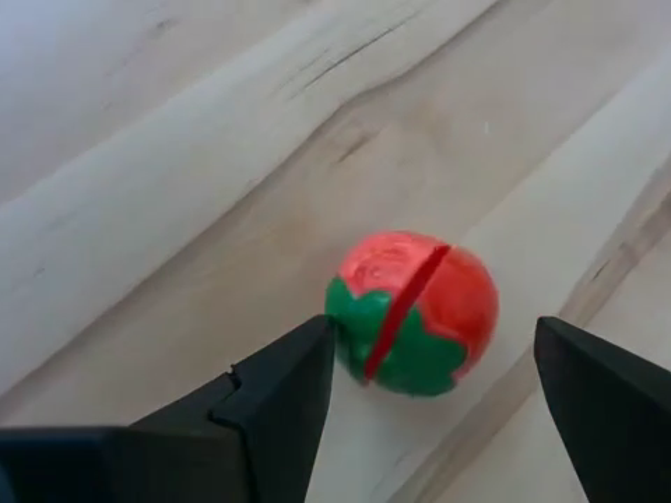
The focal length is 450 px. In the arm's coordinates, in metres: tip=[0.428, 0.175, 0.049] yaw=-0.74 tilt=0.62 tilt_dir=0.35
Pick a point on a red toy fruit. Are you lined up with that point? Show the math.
Red toy fruit: pixel (413, 315)
Where the gripper would land if lowered vertically: (436, 334)
Offset right in the picture ≈ -0.007 m
Offset up in the picture ≈ 0.005 m
Picture right, in the arm's axes = (cos(yaw), sin(yaw)) = (cos(-0.74), sin(-0.74)) = (0.738, -0.674)
Picture up, in the arm's axes = (-sin(yaw), cos(yaw)) = (0.674, 0.738)
Move = offset right × picture right + offset up × picture up = -0.007 × (0.738, -0.674) + 0.005 × (0.674, 0.738) = (-0.002, 0.008) m
New position = tip + move = (0.428, 0.175) + (-0.002, 0.008) = (0.426, 0.183) m
Length of the move = √((-0.002)² + 0.008²) = 0.008 m
Lined up (within 0.02 m)? 0.008 < 0.02, so yes
